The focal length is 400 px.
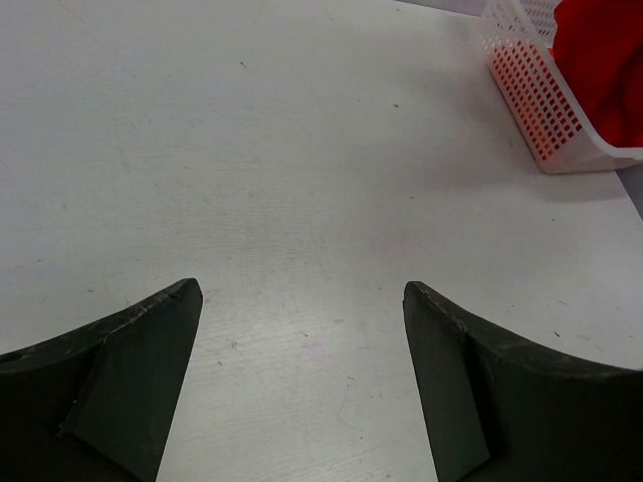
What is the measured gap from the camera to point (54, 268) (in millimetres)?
322

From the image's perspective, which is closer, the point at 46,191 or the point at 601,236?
the point at 46,191

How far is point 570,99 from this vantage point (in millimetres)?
481

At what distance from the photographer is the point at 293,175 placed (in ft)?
1.423

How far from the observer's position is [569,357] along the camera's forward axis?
77 millimetres

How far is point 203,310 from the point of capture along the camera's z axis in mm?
347

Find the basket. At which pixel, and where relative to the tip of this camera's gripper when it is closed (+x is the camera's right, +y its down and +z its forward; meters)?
[527,95], offset (0.309, -0.228, 0.404)

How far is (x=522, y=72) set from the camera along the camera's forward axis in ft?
1.817

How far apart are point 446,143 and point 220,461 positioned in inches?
18.05

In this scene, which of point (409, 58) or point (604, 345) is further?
point (409, 58)

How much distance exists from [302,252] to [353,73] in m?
0.277

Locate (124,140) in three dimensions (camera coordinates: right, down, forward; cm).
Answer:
(-18.7, -10.3, 38.6)

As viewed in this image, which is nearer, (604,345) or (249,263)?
(249,263)

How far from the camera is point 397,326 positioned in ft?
1.314

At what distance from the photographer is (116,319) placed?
10.2 centimetres

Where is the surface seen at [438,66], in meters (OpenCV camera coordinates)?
(0.189, -0.271, 0.594)

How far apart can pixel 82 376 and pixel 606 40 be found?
0.628m

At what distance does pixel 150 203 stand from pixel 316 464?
275mm
